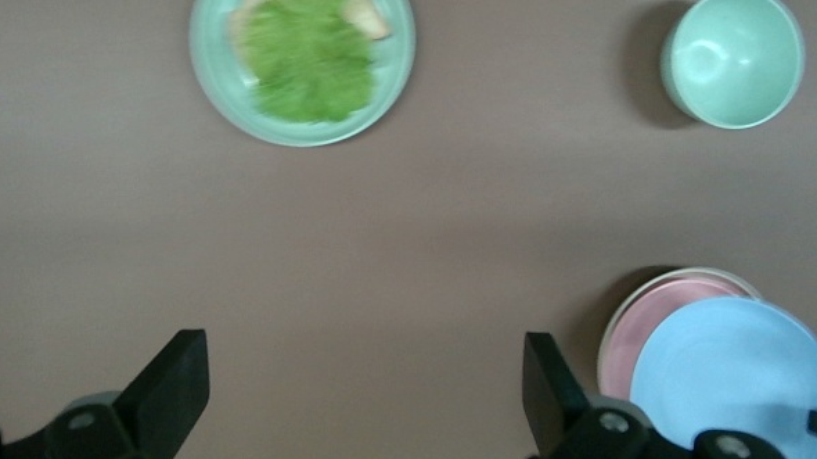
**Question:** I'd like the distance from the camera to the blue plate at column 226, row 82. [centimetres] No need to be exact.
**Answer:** Depth: 50 centimetres.

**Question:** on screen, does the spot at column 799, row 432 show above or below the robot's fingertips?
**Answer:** The spot at column 799, row 432 appears below the robot's fingertips in the photo.

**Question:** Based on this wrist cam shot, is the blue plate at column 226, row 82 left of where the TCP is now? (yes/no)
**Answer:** yes

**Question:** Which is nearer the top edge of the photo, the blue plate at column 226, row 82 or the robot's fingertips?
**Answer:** The blue plate at column 226, row 82 is closer to the top edge than the robot's fingertips.

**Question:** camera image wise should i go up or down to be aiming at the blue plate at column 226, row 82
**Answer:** Needs to go up.

